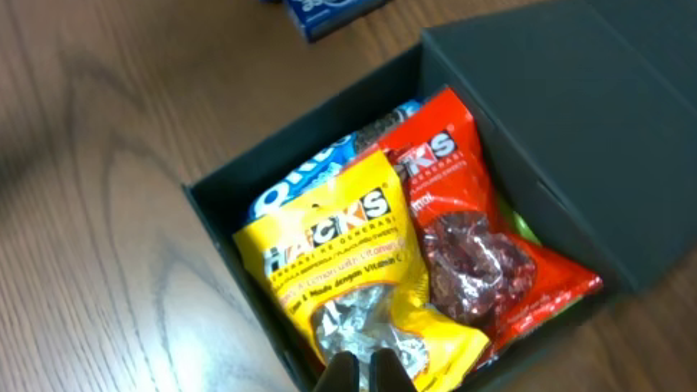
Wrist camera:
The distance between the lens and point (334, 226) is 0.28 m.
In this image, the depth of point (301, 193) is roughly 0.31 m.
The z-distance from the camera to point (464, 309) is 0.27 m.
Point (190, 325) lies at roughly 0.34 m from the camera.
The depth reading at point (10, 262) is 0.37 m.
